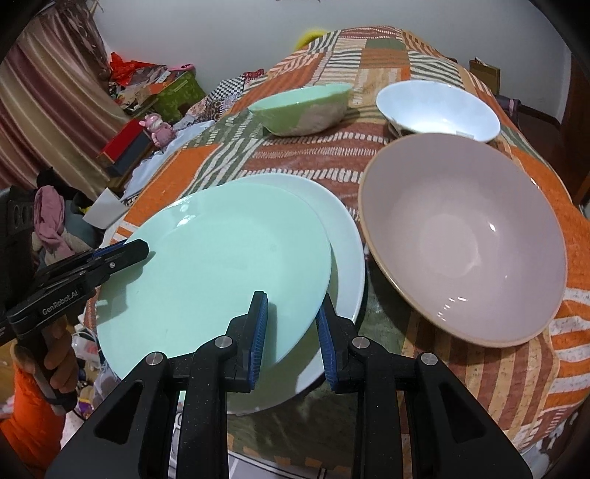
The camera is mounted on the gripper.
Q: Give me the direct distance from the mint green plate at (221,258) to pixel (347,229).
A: 89 mm
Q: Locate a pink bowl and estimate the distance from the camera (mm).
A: (460,236), 137 mm
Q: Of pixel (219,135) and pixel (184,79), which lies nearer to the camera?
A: pixel (219,135)
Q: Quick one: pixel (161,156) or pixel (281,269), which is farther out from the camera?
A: pixel (161,156)
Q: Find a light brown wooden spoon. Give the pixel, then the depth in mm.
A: not in the image
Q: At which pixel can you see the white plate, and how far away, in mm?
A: (346,240), 140 mm
